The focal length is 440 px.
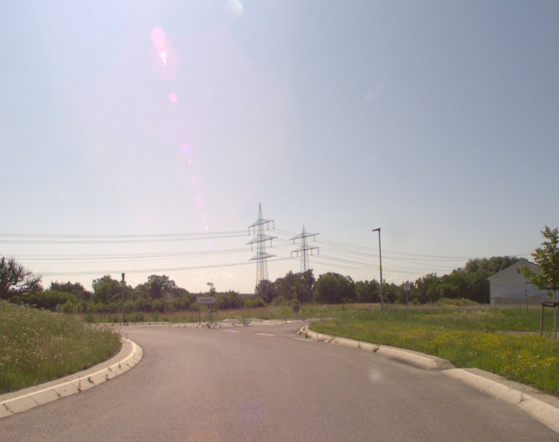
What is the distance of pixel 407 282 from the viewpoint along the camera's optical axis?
4070 cm

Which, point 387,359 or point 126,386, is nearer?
point 126,386

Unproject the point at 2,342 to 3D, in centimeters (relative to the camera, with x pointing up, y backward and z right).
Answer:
(-251, -848, -594)

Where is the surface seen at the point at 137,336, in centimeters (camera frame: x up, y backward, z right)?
(-474, -1748, -600)

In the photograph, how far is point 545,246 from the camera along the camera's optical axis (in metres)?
17.1

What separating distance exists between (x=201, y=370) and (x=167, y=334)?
430 inches

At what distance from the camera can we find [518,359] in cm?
811

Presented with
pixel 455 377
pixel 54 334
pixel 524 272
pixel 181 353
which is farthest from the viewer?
pixel 524 272

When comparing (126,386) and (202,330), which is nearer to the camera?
(126,386)

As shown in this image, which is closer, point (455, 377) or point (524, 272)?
point (455, 377)

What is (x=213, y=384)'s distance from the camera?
735cm

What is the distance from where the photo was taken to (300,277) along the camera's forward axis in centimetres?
5021

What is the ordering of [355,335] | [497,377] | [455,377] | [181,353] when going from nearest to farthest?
[497,377]
[455,377]
[181,353]
[355,335]

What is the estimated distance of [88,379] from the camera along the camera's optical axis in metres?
7.13

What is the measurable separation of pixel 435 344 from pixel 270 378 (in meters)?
5.03

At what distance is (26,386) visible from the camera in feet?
21.2

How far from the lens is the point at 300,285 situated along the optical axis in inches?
1952

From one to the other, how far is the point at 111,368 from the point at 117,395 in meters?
1.92

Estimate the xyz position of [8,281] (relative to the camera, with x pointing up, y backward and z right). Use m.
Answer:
(-7.94, -56.48, -37.69)

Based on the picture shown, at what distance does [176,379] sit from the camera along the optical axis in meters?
7.88

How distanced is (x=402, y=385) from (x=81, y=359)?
6.51m

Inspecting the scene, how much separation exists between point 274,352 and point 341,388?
17.3 feet

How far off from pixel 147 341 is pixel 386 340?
820 centimetres
